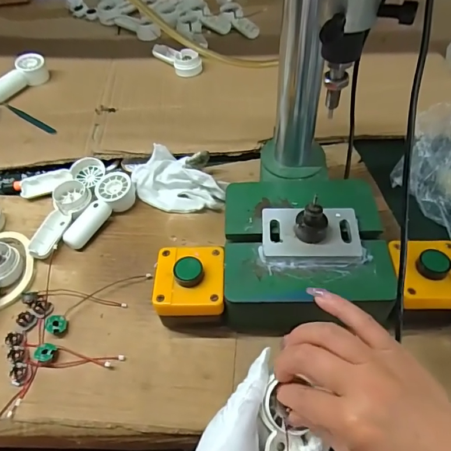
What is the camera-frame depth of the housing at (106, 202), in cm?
51.0
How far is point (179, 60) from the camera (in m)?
0.704
